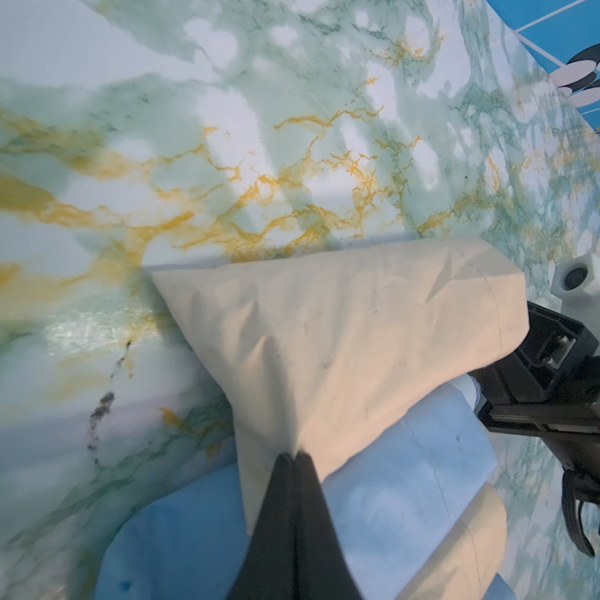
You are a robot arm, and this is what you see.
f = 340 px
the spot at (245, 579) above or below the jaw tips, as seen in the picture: below
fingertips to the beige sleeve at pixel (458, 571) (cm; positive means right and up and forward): +7.8, -8.8, +1.7
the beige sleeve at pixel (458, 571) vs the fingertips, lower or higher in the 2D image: lower
